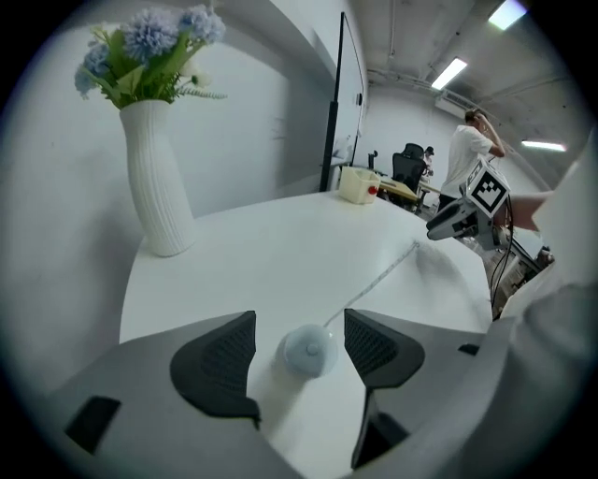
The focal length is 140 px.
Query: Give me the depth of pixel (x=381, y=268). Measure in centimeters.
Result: 21.9
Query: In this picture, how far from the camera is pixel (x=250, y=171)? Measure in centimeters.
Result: 62.3
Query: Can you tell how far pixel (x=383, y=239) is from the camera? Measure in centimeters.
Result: 29.0
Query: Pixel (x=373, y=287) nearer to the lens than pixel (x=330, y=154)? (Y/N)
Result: Y
